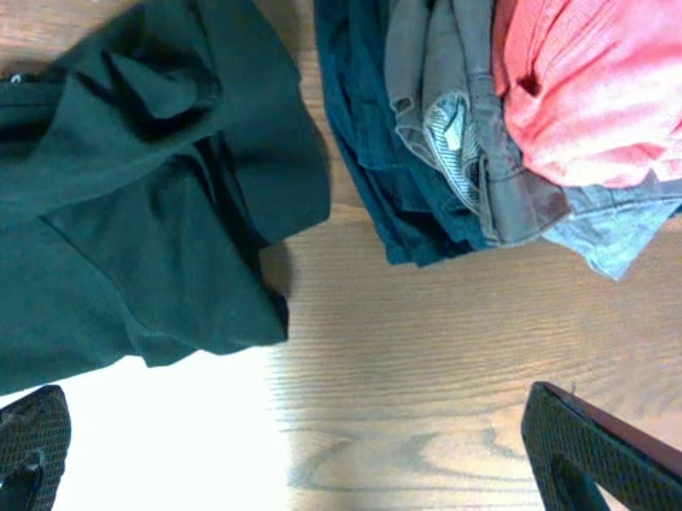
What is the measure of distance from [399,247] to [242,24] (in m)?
0.17

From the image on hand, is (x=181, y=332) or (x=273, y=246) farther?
(x=273, y=246)

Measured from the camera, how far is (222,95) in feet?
0.79

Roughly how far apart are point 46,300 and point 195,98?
6.72 inches

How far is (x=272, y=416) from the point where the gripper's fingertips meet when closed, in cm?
28.7

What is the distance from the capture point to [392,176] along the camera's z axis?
0.32m

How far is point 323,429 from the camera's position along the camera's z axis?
37.8 cm

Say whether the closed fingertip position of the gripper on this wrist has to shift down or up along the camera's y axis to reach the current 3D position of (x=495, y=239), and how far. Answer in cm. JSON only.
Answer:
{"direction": "up", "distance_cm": 4.3}

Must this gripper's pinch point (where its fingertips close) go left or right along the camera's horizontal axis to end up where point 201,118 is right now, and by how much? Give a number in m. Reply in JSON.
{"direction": "left", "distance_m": 0.062}

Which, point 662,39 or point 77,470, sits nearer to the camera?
point 662,39

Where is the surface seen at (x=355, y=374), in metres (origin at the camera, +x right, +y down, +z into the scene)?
(0.011, 0.096, 0.376)

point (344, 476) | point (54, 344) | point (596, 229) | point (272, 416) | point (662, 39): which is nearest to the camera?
point (662, 39)

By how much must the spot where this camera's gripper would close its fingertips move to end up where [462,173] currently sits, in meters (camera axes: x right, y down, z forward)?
(0.075, -0.079, 0.163)

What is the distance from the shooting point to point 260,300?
0.28 metres

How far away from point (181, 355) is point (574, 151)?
26.6cm

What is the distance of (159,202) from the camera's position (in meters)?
0.25

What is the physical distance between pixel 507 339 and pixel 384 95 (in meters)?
0.24

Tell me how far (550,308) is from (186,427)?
12.53 inches

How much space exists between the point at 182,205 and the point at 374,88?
0.14m

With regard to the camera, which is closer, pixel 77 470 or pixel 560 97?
pixel 560 97

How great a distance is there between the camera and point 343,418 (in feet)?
1.25

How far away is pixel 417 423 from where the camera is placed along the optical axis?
0.40 metres

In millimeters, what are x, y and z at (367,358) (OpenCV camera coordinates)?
(20, 83, 376)

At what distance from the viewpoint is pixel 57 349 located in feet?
0.96

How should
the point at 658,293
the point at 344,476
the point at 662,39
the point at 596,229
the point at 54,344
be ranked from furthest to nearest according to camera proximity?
1. the point at 658,293
2. the point at 344,476
3. the point at 596,229
4. the point at 54,344
5. the point at 662,39

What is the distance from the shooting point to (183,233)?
0.856ft

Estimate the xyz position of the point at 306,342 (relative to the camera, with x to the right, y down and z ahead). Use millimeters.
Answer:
(-28, 68, 357)
